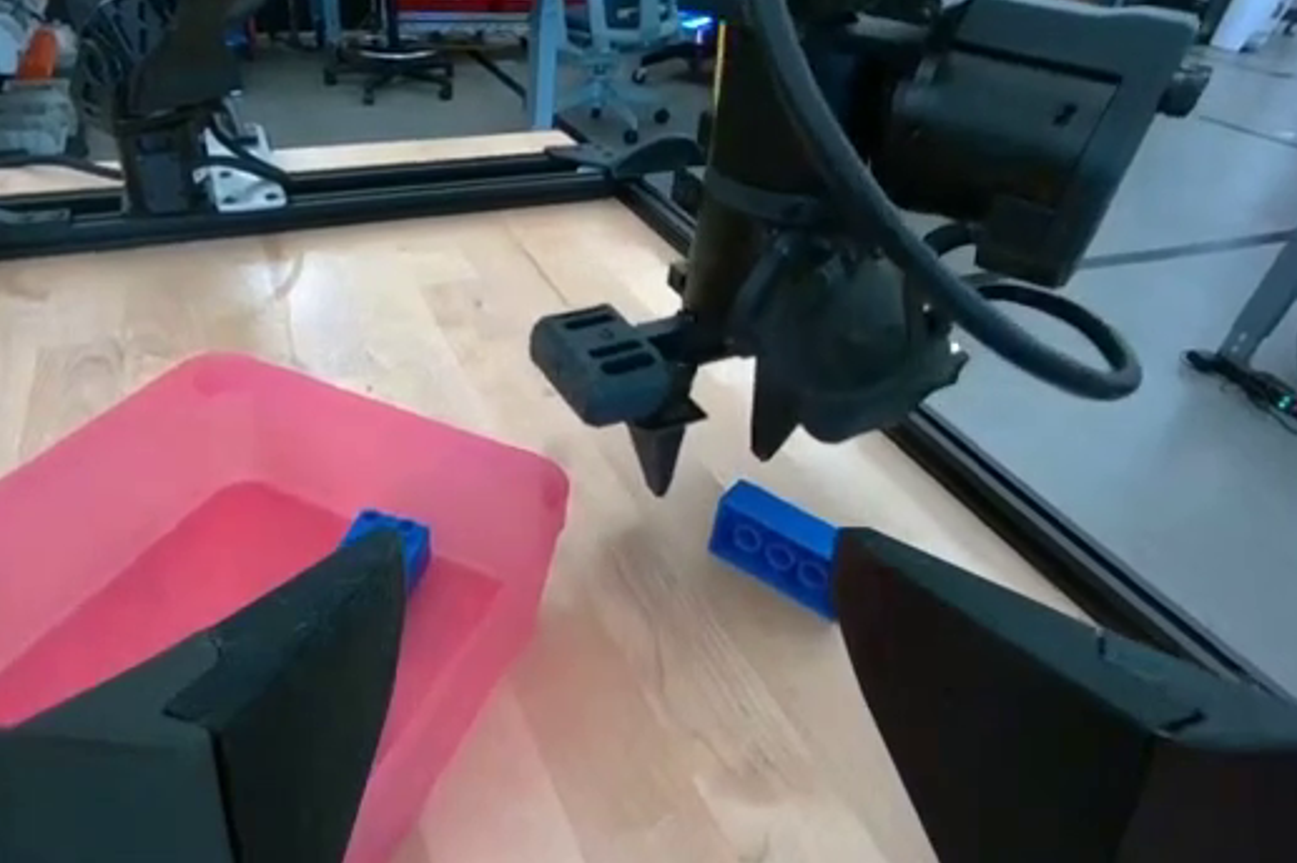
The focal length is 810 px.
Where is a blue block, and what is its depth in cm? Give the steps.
Position in the image: (773, 540)
Endpoints: (766, 580), (802, 511)
Apparent span = √((802 - 766)² + (580 - 511)²) = 78 px
True span ≈ 3.4 cm
Distance = focal length · true span / apparent span = 810 · 3.4 / 78 = 35.3 cm
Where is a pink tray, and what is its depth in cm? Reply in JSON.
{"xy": [176, 508], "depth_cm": 36.1}
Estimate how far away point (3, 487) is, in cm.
28.5
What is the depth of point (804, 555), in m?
0.340
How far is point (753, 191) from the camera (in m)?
0.281
